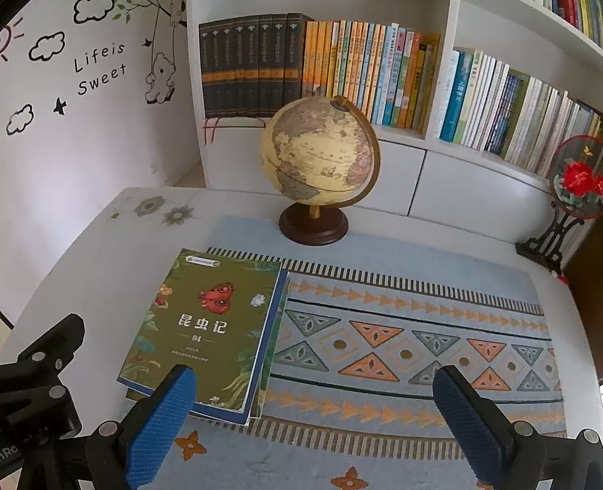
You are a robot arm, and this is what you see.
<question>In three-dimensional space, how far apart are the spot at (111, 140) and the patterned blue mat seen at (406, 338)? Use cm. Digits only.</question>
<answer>187.2</answer>
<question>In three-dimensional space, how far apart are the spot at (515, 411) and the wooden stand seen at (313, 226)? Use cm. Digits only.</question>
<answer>48.8</answer>
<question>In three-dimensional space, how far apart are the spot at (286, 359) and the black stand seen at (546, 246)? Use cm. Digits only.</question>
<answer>66.8</answer>
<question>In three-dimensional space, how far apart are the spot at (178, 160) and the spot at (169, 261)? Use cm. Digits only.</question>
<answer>201.8</answer>
